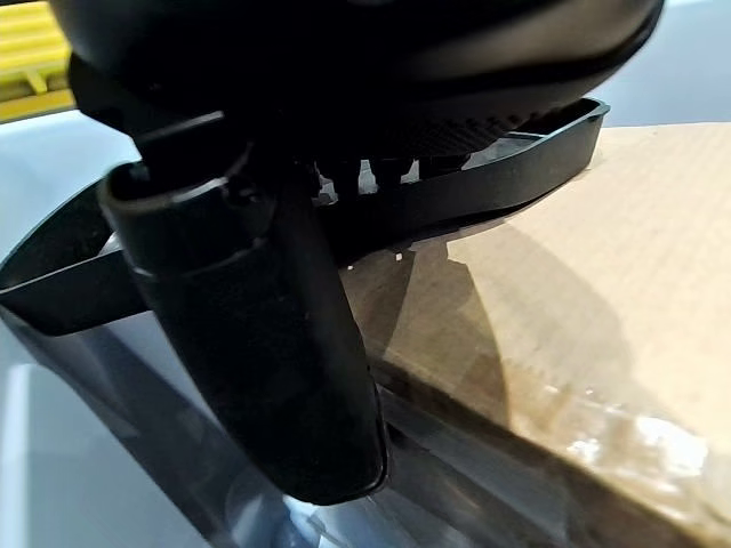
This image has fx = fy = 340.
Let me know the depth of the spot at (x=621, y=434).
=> 7.7 cm
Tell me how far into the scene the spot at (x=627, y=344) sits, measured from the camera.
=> 9.2 cm
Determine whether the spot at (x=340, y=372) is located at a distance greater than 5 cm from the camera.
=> yes
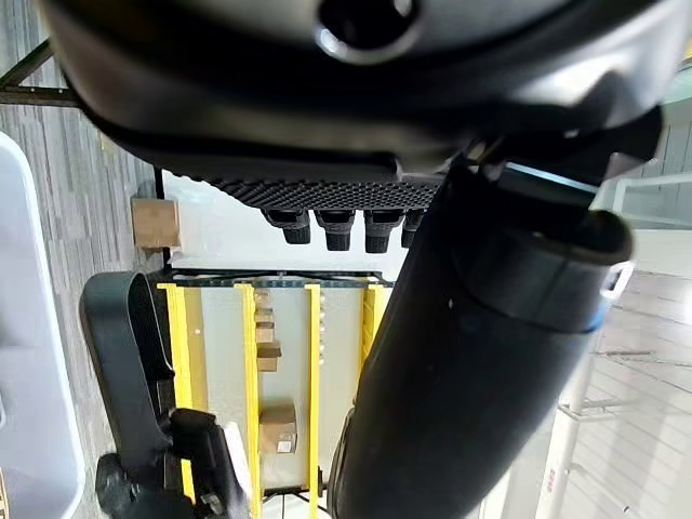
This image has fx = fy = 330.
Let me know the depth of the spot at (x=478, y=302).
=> 6.1 cm
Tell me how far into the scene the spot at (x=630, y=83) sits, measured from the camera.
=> 4.4 cm
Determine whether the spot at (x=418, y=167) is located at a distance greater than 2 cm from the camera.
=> yes
